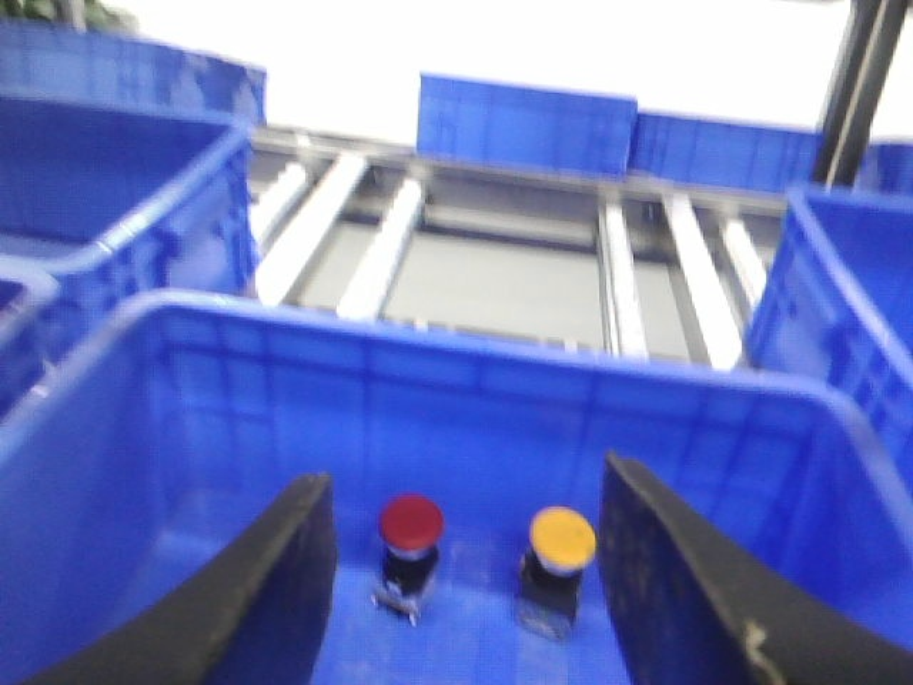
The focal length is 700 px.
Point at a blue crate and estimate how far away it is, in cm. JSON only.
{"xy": [515, 127], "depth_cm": 143.1}
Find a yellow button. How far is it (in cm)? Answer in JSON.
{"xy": [562, 538], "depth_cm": 41.6}
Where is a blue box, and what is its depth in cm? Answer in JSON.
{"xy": [124, 203], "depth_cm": 77.7}
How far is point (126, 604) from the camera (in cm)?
43.7
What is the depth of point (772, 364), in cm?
66.9
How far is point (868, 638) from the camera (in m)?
0.066
